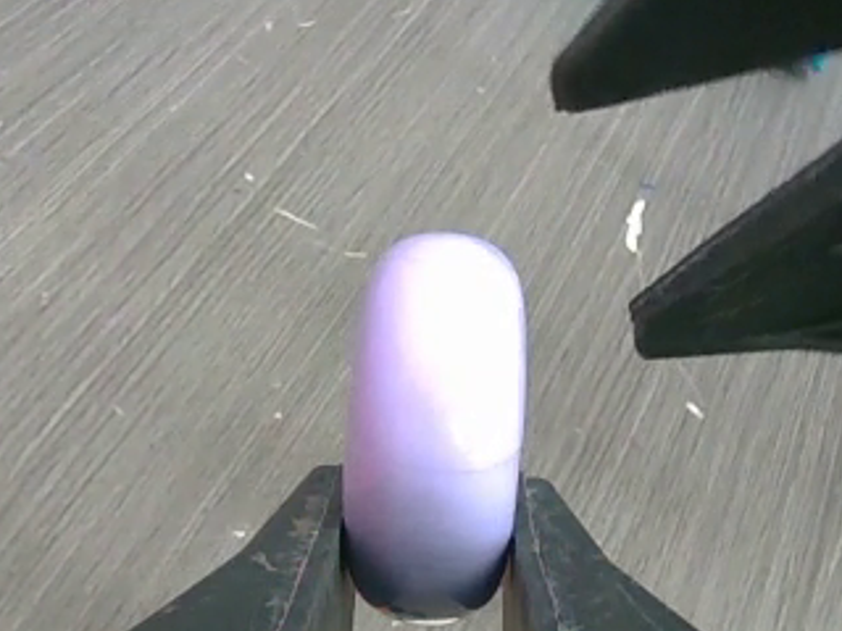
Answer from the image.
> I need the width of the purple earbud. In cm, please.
My estimate is 1.9 centimeters.
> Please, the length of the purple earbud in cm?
4.5 centimeters end to end.
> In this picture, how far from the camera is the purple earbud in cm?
Looks like 11.0 centimeters.
